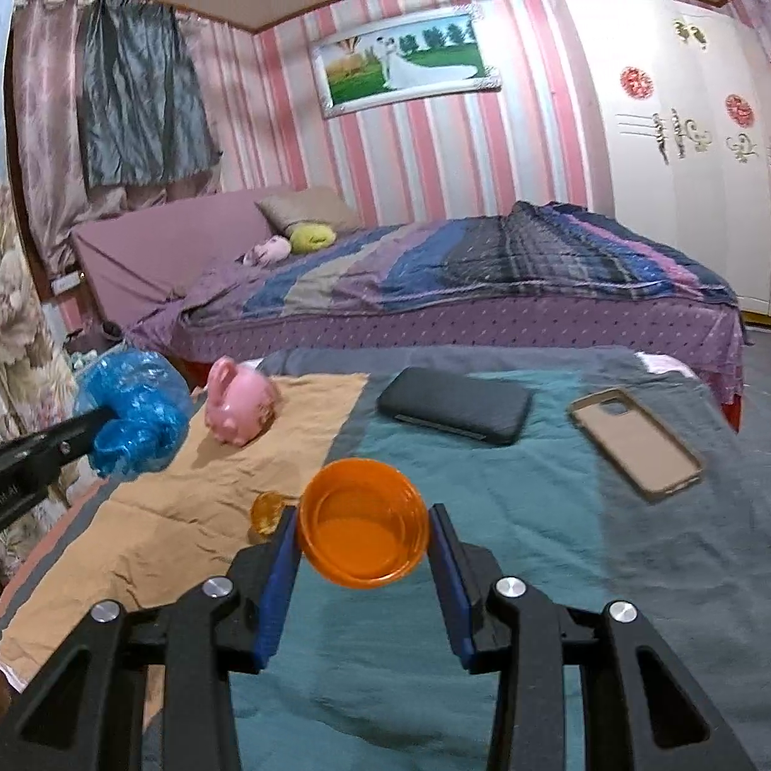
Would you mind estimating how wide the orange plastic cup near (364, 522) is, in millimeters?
about 38 mm
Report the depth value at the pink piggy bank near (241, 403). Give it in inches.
about 15.7 in
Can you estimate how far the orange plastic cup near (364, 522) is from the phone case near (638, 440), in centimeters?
about 29.7 cm
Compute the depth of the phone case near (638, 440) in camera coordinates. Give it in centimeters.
about 27.9 cm
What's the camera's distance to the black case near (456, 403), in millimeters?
about 375 mm
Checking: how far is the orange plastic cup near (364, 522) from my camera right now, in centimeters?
about 11.1 cm
